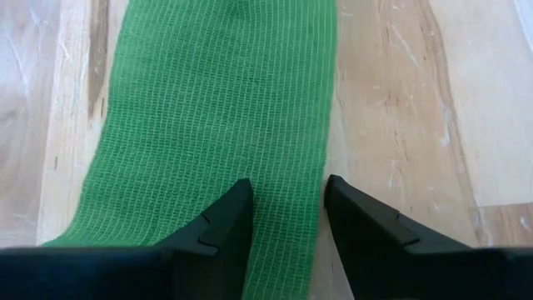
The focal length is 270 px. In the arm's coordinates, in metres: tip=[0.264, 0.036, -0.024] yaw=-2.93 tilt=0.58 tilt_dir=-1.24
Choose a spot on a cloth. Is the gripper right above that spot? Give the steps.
Cloth: at (221, 90)
Where the gripper would land: (291, 194)
Offset right in the picture: about -0.031 m
Offset up in the picture: about 0.046 m
Picture right, in the arm's axes = (cos(yaw), sin(yaw)) = (cos(-2.93), sin(-2.93)) = (-0.978, -0.210)
Picture up, in the arm's axes = (-sin(yaw), cos(yaw)) = (0.210, -0.978)
Move = offset right * picture right + offset up * picture up = -0.031 * (-0.978, -0.210) + 0.046 * (0.210, -0.978) = (0.040, -0.038) m
Goal = tip + move = (0.264, 0.036) + (0.040, -0.038) = (0.304, -0.002) m
Length of the move = sqrt(0.040^2 + (-0.038)^2) = 0.055 m
Lined up (within 0.02 m)? 0.055 >= 0.02, so no
